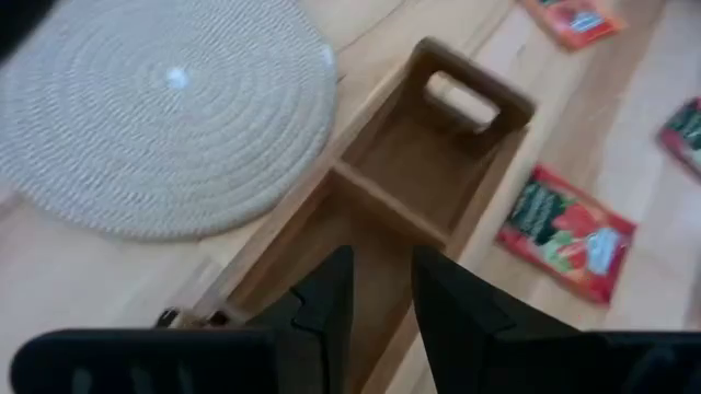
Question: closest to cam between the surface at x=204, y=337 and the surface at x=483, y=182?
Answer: the surface at x=204, y=337

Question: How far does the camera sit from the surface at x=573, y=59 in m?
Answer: 0.28 m

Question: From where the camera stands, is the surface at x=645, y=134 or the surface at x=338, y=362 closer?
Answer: the surface at x=338, y=362

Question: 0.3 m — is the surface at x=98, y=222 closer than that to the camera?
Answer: yes

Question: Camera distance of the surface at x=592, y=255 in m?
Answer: 0.22 m

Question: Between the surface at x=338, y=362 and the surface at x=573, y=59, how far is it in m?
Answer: 0.31 m

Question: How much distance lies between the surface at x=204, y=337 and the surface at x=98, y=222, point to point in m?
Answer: 0.18 m

